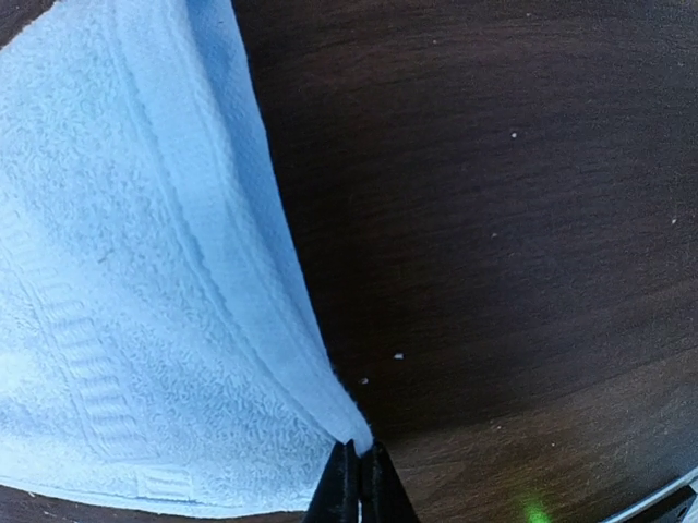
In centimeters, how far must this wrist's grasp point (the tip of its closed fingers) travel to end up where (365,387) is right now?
2.0

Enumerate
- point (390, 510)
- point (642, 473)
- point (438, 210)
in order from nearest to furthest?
point (390, 510) < point (438, 210) < point (642, 473)

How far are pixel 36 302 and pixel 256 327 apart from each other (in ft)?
0.229

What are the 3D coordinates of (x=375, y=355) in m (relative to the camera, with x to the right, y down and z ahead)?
(0.006, 0.025, 0.095)

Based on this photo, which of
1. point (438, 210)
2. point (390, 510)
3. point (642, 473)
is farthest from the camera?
point (642, 473)

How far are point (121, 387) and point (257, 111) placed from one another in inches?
3.30

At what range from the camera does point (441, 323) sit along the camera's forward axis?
0.093 meters

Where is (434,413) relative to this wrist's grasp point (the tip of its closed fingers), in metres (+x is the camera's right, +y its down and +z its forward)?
(0.022, -0.009, 0.009)

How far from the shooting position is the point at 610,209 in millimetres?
87

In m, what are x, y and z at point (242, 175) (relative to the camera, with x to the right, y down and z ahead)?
(-0.024, -0.018, 0.074)

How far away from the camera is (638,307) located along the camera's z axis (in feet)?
0.314

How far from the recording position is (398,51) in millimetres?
75

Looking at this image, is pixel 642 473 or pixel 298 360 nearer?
pixel 298 360

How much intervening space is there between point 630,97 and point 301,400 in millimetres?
124

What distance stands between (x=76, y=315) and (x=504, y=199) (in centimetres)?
11.6

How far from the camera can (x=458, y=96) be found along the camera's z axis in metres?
0.078

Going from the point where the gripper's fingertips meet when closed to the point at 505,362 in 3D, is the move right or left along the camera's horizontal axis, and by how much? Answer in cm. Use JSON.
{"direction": "right", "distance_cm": 4.2}

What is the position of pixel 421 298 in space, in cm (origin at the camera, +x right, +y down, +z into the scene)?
(1.7, 1.0, 9.1)

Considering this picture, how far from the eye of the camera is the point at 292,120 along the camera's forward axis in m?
0.078

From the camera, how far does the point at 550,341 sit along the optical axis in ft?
0.316

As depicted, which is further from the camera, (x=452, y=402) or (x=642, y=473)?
(x=642, y=473)

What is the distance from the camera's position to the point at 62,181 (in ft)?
0.227

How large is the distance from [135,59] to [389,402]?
10.8 centimetres

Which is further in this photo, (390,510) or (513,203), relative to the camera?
(513,203)

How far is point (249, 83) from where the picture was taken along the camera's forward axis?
0.075 meters

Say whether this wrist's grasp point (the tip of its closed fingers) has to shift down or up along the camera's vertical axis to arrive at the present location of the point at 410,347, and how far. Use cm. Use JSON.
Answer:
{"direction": "up", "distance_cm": 3.2}
